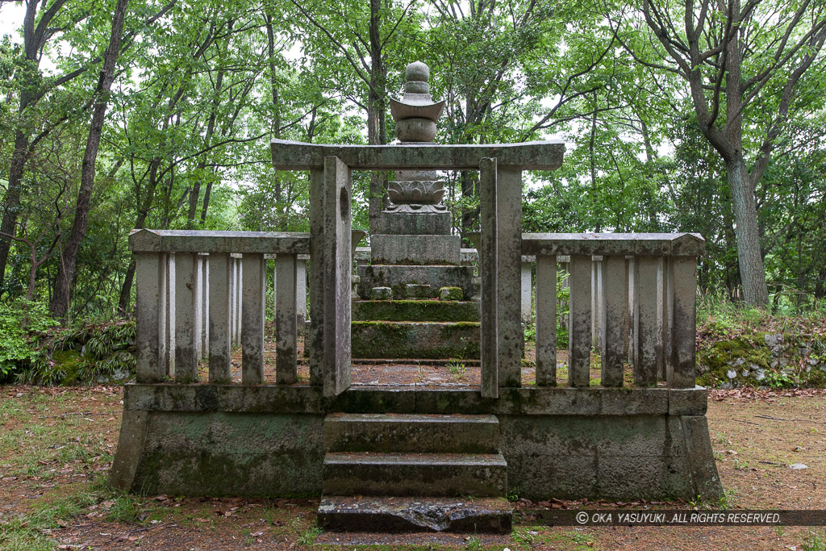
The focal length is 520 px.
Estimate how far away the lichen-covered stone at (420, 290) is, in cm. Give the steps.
Opposite edges: (405, 292), (432, 292)
Actual span: about 27.7 cm
Span in the image = 432 - 405 = 27 px
Depth = focal length * actual span / span in the image = 520 * 27.7 / 27 = 533.5 cm
